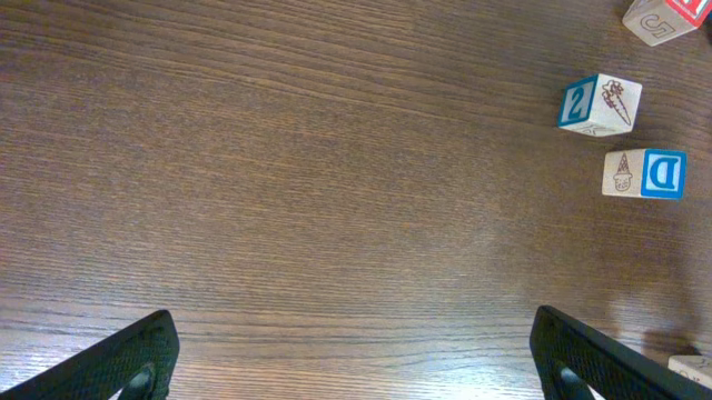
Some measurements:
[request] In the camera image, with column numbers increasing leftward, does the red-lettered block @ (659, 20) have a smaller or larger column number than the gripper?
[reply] smaller
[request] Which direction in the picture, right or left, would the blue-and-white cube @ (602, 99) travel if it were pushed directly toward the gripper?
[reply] left
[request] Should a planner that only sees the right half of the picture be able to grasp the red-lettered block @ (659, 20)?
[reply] yes
